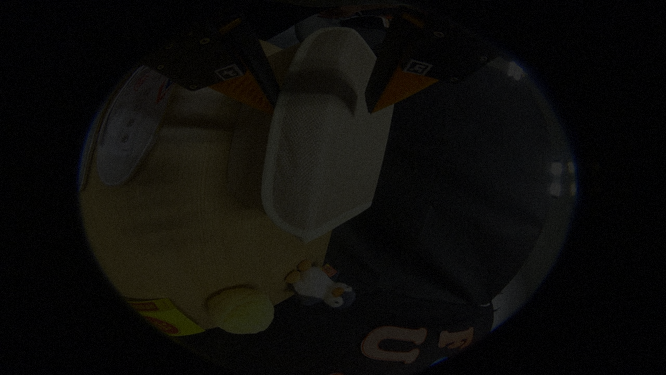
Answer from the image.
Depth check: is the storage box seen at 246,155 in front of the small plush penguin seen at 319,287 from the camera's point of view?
Yes.

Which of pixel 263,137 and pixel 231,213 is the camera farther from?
Pixel 231,213.

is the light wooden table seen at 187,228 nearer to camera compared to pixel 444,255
Yes.

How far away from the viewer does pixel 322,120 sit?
Approx. 0.122 m.

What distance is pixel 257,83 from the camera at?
Approx. 0.088 m.

